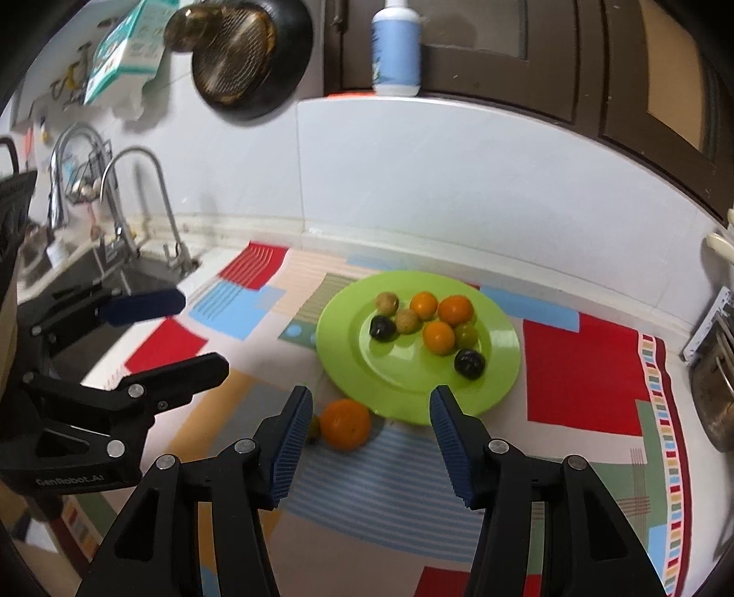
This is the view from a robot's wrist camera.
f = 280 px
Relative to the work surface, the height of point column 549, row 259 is 72 millimeters.
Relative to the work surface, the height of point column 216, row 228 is 36 millimeters.
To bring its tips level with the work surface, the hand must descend 113 millimeters.
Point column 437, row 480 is 0 millimeters above the work surface.
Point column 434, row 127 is 210 millimeters above the work surface.
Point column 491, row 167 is 173 millimeters above the work surface.
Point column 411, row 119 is 218 millimeters above the work surface.
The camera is 226 millimeters above the work surface.
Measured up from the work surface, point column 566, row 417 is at 0 millimeters.
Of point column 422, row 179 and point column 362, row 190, point column 362, row 190 is lower.
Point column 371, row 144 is 180 millimeters above the work surface.
